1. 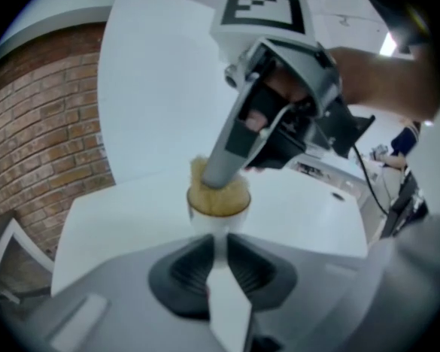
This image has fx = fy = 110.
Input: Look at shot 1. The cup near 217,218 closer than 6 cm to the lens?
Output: no
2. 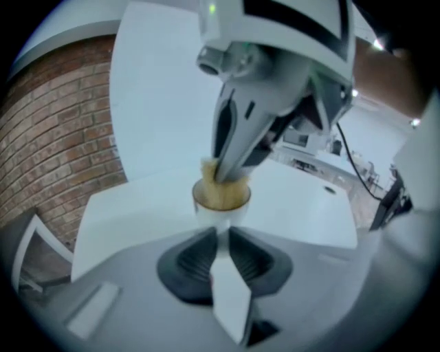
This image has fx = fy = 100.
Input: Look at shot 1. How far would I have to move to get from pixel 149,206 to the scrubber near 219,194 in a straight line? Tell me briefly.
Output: 20.5 cm or so.
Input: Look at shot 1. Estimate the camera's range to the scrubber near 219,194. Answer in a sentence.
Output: Its depth is about 11.3 cm.
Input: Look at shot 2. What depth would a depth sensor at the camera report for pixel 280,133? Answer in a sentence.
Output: I'd estimate 8.2 cm.
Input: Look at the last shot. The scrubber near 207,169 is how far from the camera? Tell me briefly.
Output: 12.7 cm or so.
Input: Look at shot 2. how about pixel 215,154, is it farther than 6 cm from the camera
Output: yes
